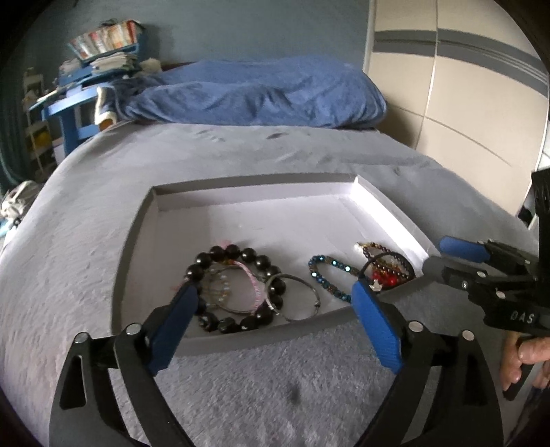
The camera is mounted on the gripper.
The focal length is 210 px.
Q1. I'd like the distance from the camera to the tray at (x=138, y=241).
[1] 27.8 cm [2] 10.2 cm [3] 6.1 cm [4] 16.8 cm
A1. [4] 16.8 cm

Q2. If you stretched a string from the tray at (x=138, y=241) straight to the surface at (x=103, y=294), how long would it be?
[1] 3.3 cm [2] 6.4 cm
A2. [2] 6.4 cm

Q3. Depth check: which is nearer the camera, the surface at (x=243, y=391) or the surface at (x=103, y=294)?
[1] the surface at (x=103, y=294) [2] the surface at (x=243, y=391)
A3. [2] the surface at (x=243, y=391)

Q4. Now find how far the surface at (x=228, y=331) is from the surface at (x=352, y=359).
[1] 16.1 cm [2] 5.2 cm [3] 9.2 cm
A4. [3] 9.2 cm

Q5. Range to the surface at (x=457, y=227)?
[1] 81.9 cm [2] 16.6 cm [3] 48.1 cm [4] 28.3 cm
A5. [4] 28.3 cm

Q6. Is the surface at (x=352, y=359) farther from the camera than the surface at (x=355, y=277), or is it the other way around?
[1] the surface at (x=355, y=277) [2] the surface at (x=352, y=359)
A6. [1] the surface at (x=355, y=277)

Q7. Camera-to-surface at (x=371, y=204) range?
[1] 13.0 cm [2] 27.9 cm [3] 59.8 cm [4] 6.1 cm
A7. [2] 27.9 cm

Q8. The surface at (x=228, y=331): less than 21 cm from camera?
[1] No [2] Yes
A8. [2] Yes

